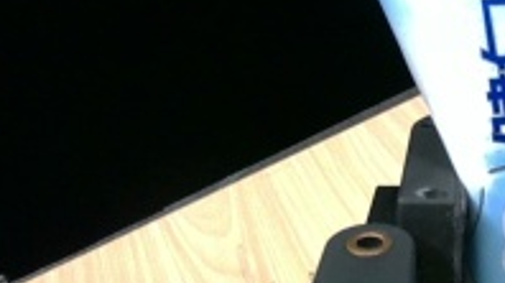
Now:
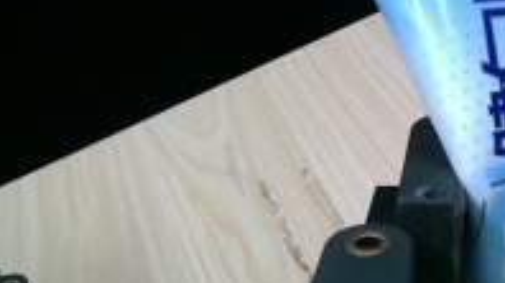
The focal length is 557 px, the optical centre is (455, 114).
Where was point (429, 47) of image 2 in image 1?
moved
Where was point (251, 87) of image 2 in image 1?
[261, 187]
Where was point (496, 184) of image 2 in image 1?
moved
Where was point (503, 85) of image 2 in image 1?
moved
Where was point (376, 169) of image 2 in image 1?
hidden
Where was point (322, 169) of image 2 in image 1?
hidden
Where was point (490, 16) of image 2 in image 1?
moved
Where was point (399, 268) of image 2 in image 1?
on the gripper
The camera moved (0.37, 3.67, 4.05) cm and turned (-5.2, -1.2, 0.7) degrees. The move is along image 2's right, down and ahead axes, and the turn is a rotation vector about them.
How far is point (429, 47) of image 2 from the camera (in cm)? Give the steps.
Same point in image 1: it moved, so can't triangulate
Depth by eye ~ 8.1 cm
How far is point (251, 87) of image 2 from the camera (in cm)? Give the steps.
Same point in image 1: (261, 187)
Lens distortion: small
Without the rotation = (261, 187) rotated by (5.2, 1.2, -0.7) degrees = (276, 138)
Disparity in y = 138 - 87 = 51 px
Pixels from centre = 138 - 114 = 24 px
Depth = (focal length * move down - pixels from centre * move ahead) / disparity = (557 * 3.67 - 24 * 4.05) / 51 = (2044.19 - 97.2) / 51 = 1946.99 / 51 = 38.2 cm
